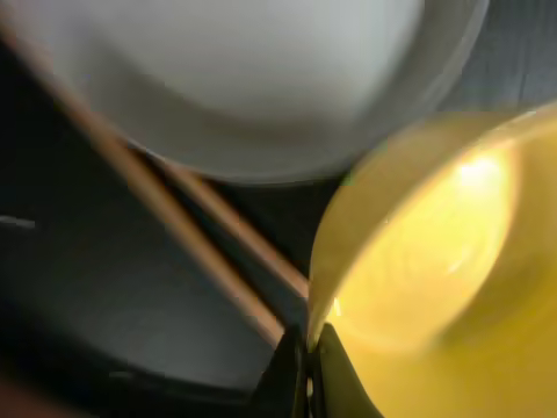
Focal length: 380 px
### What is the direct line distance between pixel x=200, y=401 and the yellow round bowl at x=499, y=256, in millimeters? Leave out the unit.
177

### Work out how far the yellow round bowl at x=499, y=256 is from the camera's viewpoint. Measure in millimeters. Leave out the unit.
142

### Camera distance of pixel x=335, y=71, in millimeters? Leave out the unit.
159

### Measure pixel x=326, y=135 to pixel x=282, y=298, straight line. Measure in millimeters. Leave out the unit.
88

